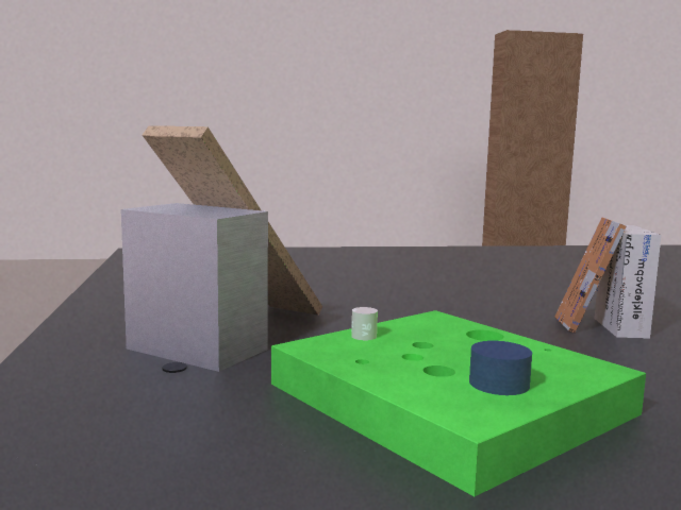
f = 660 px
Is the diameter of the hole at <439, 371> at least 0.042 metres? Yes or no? no
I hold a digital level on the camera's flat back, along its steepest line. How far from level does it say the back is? 80 deg
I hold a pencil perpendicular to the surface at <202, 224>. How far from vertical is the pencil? 90 deg
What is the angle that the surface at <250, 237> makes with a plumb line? 0 deg
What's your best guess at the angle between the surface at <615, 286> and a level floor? 90 deg
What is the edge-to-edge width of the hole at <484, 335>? 0.030 metres
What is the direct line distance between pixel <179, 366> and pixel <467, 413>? 0.252 metres
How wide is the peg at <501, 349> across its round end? 0.038 metres
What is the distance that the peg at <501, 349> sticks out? 0.023 metres
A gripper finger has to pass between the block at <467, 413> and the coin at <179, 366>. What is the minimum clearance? 0.076 metres
